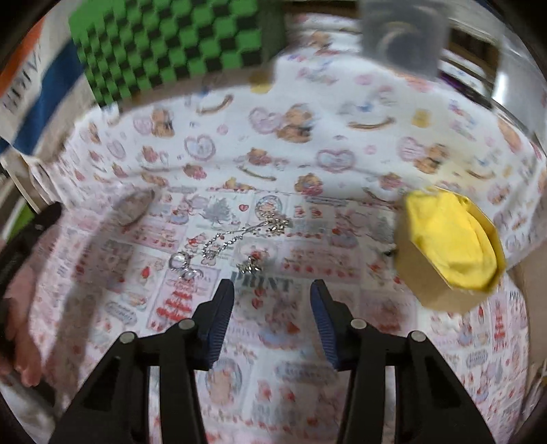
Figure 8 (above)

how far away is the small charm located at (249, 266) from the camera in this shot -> 181 millimeters
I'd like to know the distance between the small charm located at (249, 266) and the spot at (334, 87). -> 163 millimeters
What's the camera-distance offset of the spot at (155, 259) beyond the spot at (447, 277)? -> 78 millimeters
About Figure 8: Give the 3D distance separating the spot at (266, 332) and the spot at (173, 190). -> 205 millimeters
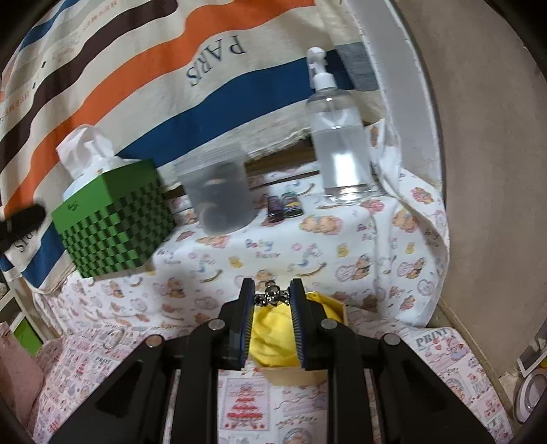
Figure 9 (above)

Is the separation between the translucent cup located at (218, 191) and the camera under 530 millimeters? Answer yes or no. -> yes
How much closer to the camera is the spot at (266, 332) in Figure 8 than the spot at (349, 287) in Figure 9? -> 122 millimeters
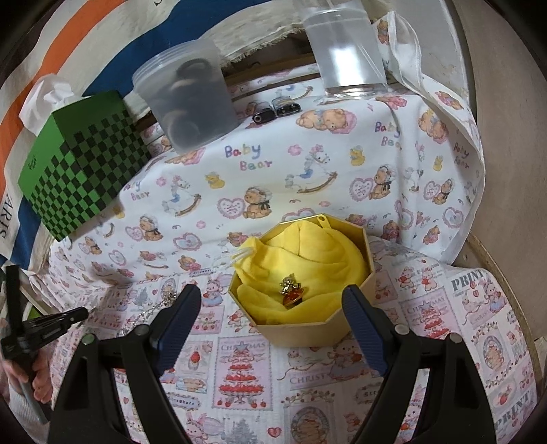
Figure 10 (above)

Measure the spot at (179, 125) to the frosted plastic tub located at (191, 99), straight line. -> 29 millimeters
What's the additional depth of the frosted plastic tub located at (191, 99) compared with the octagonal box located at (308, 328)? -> 31 millimeters
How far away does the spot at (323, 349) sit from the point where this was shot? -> 142 millimeters
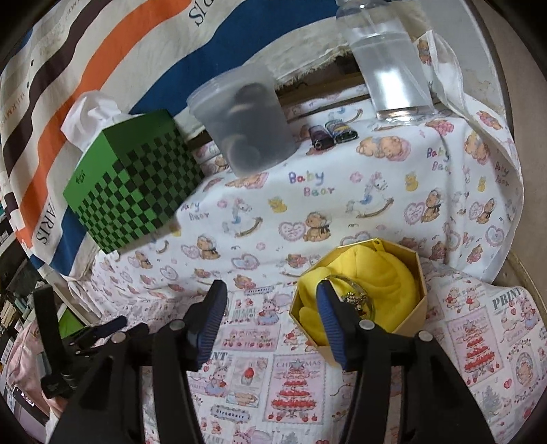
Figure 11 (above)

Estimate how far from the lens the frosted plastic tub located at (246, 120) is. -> 176 millimeters
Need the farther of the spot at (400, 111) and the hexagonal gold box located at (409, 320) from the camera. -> the spot at (400, 111)
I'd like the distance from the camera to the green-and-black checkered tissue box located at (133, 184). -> 183 millimeters
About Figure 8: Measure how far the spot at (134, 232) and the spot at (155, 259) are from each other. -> 58 millimeters
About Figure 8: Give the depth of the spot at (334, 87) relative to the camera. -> 124 millimeters
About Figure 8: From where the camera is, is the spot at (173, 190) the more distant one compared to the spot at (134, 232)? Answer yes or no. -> yes
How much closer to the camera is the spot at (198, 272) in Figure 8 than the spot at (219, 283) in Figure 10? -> 59 millimeters
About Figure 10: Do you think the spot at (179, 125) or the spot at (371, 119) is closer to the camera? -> the spot at (371, 119)
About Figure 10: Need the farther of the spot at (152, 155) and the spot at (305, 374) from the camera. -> the spot at (152, 155)
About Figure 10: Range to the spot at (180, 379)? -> 152 millimeters
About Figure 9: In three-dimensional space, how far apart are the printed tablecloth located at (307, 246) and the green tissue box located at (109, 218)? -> 252 millimeters
